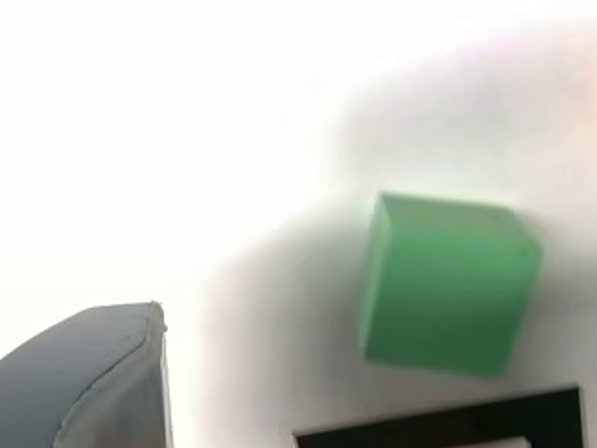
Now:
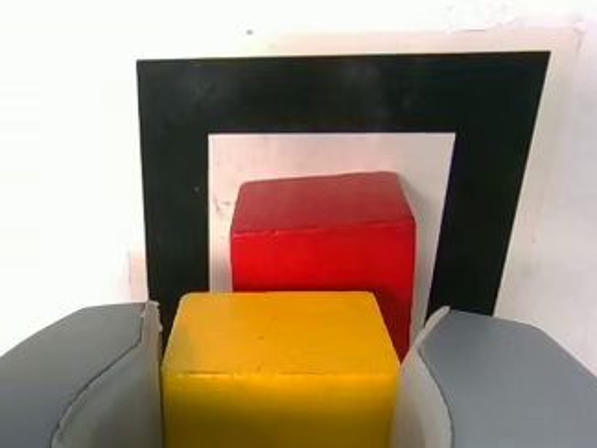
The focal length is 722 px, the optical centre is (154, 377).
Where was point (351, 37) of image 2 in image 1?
[438, 398]
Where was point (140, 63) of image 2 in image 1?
[296, 436]
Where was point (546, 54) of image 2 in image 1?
[576, 390]
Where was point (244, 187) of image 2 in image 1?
out of view
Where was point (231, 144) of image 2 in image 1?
out of view
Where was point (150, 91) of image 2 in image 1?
[307, 447]
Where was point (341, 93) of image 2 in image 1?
[440, 428]
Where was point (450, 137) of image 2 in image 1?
[524, 440]
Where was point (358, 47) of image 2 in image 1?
[444, 401]
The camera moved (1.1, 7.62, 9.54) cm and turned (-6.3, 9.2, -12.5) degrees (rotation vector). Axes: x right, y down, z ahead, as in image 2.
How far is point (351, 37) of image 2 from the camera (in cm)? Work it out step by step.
Same point in image 1: (438, 398)
Lens distortion: small
With the camera's turn undone = (438, 398) rotated by (6.3, -9.2, 12.5) degrees = (309, 366)
Disparity in y = 366 − 37 = 329 px
Pixels from centre = 366 − 377 = -11 px
Depth = (focal length × move down − pixels from centre × move ahead) / disparity = (722 × 7.62 − (-11) × 9.54) / 329 = (5501.64 − (-104.94)) / 329 = 5606.58 / 329 = 17.0 cm
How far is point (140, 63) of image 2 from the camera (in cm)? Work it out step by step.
Same point in image 1: (296, 436)
Lens distortion: small
With the camera's turn undone = (296, 436) rotated by (6.3, -9.2, 12.5) degrees = (172, 373)
Disparity in y = 373 − 63 = 310 px
Pixels from centre = 373 − 377 = -4 px
Depth = (focal length × move down − pixels from centre × move ahead) / disparity = (722 × 7.62 − (-4) × 9.54) / 310 = (5501.64 − (-38.16)) / 310 = 5539.8 / 310 = 17.9 cm
